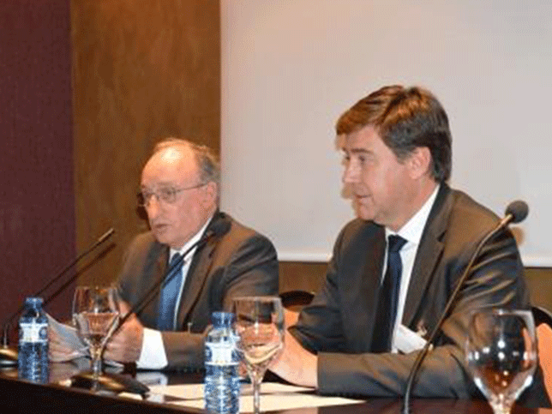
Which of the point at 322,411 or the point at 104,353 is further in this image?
the point at 104,353

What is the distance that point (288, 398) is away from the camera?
3.56m

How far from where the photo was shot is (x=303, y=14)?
22.7 ft

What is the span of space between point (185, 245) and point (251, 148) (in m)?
1.72

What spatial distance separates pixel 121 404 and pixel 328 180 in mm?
3530

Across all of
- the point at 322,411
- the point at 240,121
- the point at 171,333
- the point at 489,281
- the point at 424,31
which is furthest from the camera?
the point at 240,121

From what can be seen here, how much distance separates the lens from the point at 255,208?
718 cm

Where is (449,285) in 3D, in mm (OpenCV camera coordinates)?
(428, 194, 4103)

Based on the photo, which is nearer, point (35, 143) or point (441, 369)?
point (441, 369)

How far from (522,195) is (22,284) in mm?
3529

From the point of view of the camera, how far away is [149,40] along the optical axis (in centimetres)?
810

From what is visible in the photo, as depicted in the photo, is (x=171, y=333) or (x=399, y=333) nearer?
(x=399, y=333)

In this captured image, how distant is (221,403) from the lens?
3.21 meters

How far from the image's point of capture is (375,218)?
442cm

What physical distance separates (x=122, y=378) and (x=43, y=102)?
513cm

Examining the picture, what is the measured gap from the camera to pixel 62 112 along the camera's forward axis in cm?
865

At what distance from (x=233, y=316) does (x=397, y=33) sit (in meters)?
3.29

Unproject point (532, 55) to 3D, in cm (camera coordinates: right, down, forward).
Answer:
(88, -52, 567)

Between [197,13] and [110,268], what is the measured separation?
4.55ft

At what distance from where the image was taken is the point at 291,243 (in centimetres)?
697

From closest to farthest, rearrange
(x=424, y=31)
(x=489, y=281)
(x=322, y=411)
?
(x=322, y=411) < (x=489, y=281) < (x=424, y=31)

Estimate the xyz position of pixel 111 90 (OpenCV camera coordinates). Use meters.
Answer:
(-0.83, -0.59, 8.38)

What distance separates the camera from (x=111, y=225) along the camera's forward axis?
329 inches
